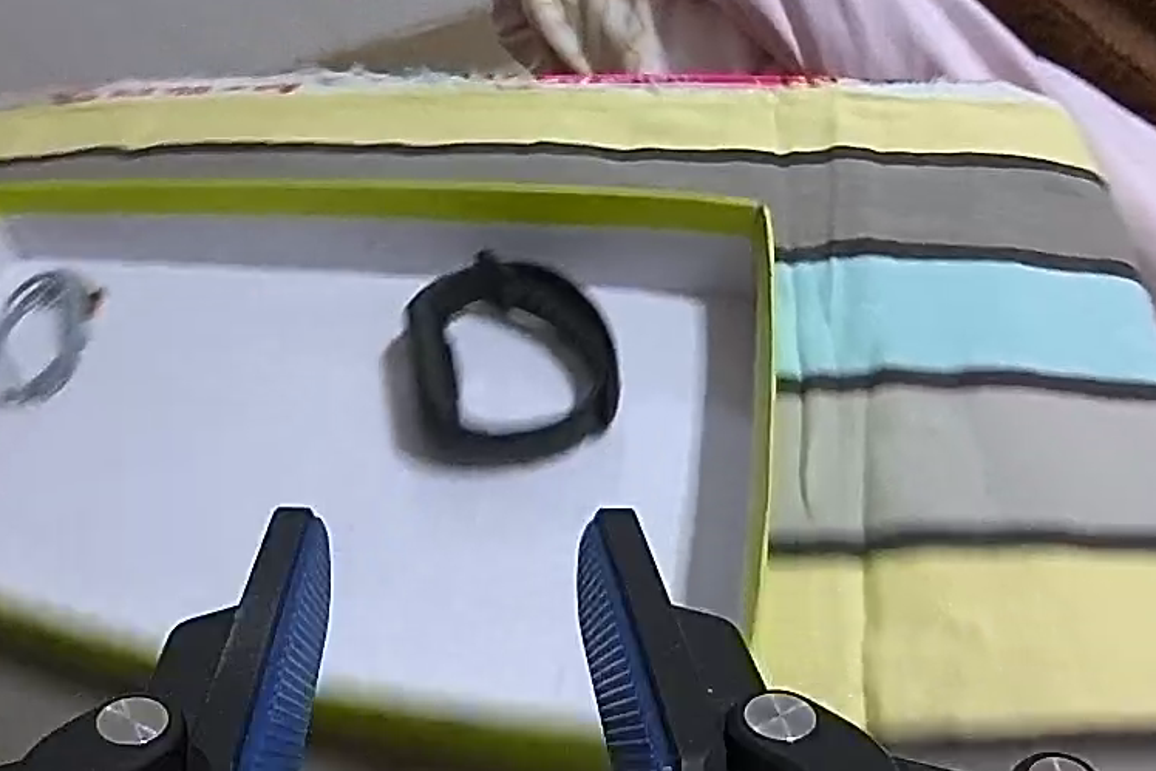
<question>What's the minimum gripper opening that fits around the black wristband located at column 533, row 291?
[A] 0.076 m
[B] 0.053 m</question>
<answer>B</answer>
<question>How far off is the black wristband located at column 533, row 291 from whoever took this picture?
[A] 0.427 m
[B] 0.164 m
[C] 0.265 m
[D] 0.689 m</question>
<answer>C</answer>
